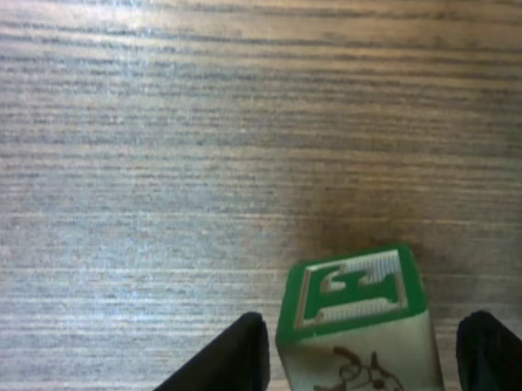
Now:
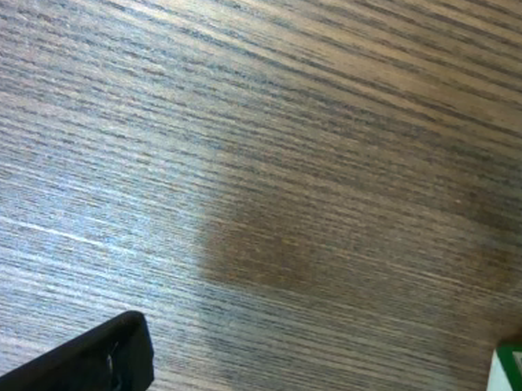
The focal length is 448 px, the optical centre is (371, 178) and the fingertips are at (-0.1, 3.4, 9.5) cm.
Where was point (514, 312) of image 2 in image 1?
[351, 233]
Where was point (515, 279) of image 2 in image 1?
[337, 198]
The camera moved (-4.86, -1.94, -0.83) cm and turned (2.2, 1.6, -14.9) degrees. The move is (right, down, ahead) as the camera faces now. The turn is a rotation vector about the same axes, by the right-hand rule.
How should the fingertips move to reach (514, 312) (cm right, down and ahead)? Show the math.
In image 1: (351, 233)
Lens distortion: small
Corrected for the turn = (351, 233) rotated by (-2.2, -1.6, 14.9) degrees = (323, 242)
Shift in x = 323 - 514 = -191 px
Pixels from centre = 323 - 371 = -48 px
Depth = (focal length * move right - pixels from centre * move ahead) / shift = (448 * (-4.86) - (-48) * (-0.83)) / (-191) = (-2177.28 - 39.84) / (-191) = -2217.12 / (-191) = 11.6 cm
Right of the camera = (x - centre x) * depth / focal length = (514 - 371) * 11.6 / 448 = 3.7 cm
Down from the camera = (y - centre y) * depth / focal length = (312 - 178) * 11.6 / 448 = 3.5 cm
Offset = (right, down, depth) - fingertips = (3.7, 3.5, 11.6) - (-0.1, 3.4, 9.5) = (3.8, 0.1, 2.1) cm
Would closing now pinch that exact spot? no
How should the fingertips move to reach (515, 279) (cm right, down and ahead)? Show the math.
In image 1: (337, 198)
Lens distortion: small
Corrected for the turn = (337, 198) rotated by (-2.2, -1.6, 14.9) degrees = (318, 204)
Shift in x = 318 - 515 = -197 px
Pixels from centre = 318 - 371 = -53 px
Depth = (focal length * move right - pixels from centre * move ahead) / shift = (448 * (-4.86) - (-53) * (-0.83)) / (-197) = (-2177.28 - 43.99) / (-197) = -2221.27 / (-197) = 11.3 cm
Right of the camera = (x - centre x) * depth / focal length = (515 - 371) * 11.3 / 448 = 3.6 cm
Down from the camera = (y - centre y) * depth / focal length = (279 - 178) * 11.3 / 448 = 2.5 cm
Offset = (right, down, depth) - fingertips = (3.6, 2.5, 11.3) - (-0.1, 3.4, 9.5) = (3.7, -0.9, 1.8) cm
Would closing now pinch that exact spot? no
